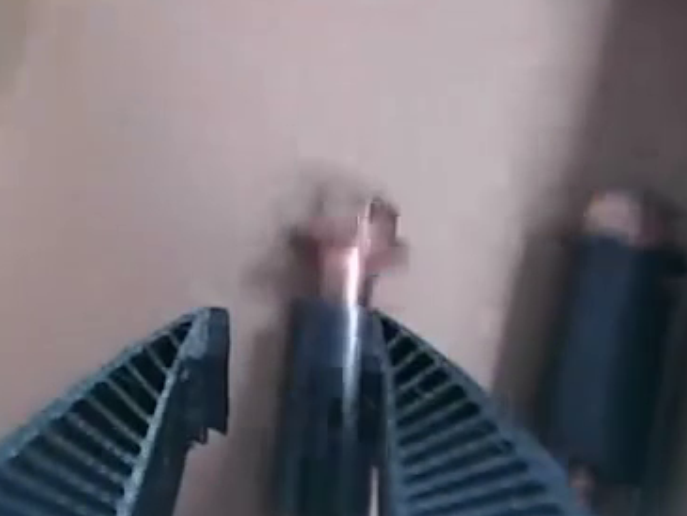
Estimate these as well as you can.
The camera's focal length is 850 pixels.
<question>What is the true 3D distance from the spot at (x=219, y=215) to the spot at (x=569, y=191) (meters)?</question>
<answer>0.073</answer>
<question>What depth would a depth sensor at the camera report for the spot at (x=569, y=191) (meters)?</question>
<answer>0.178</answer>
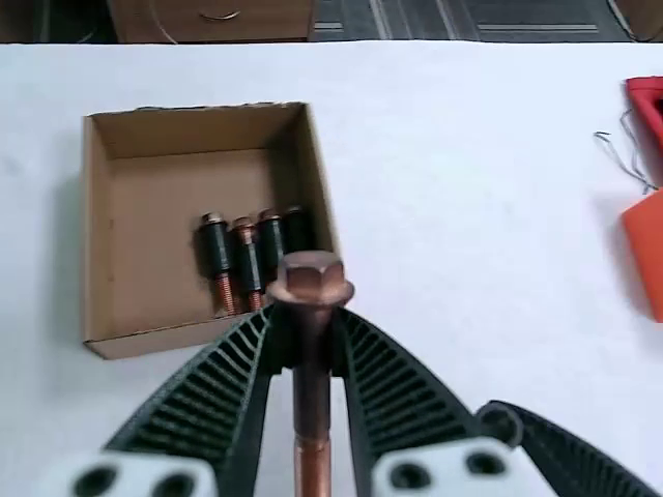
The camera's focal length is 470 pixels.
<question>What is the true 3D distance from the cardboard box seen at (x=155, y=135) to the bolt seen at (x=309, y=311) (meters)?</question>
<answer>0.294</answer>
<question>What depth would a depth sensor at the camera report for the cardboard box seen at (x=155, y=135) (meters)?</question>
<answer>0.364</answer>
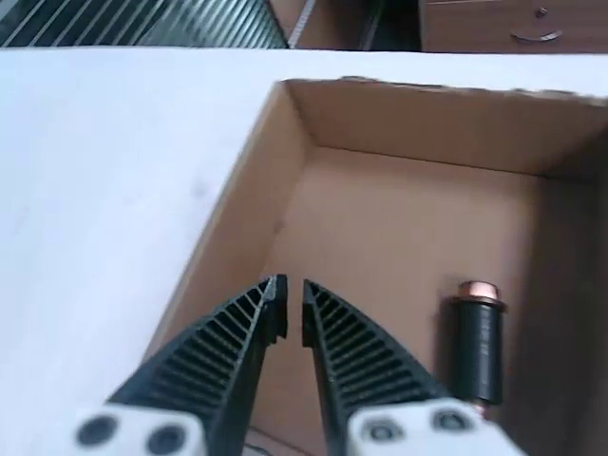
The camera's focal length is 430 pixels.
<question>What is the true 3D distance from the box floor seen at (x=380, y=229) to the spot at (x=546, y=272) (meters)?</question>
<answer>0.076</answer>
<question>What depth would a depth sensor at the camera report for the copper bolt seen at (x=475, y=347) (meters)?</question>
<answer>0.162</answer>
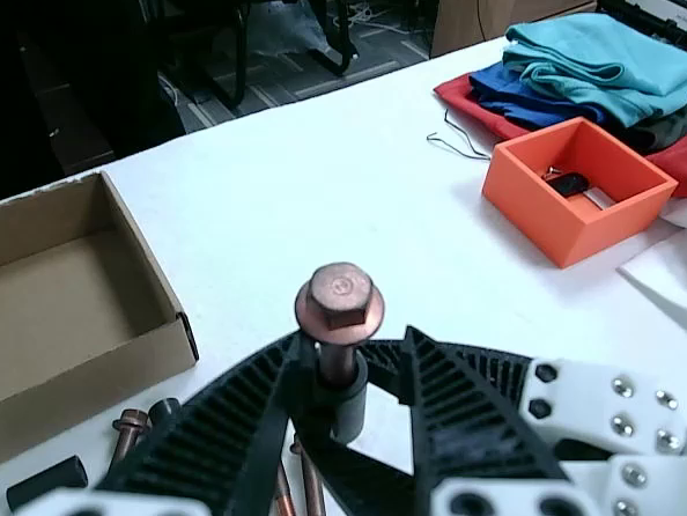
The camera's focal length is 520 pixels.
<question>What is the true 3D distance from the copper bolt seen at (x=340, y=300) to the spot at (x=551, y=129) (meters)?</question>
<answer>0.411</answer>
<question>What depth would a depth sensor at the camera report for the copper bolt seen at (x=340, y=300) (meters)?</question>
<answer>0.113</answer>
